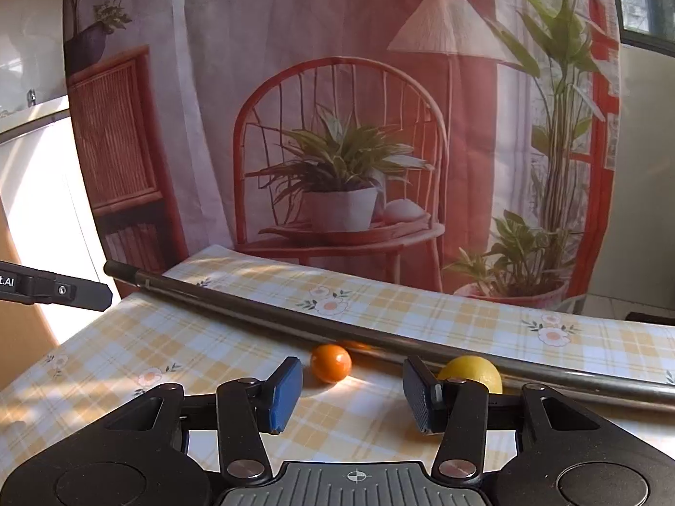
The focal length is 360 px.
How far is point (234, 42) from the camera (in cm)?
49.7
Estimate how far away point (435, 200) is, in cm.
70.5
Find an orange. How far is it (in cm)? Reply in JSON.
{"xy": [330, 360], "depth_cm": 31.4}
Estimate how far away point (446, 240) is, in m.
0.756
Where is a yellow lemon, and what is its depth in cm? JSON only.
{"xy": [466, 367], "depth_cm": 25.9}
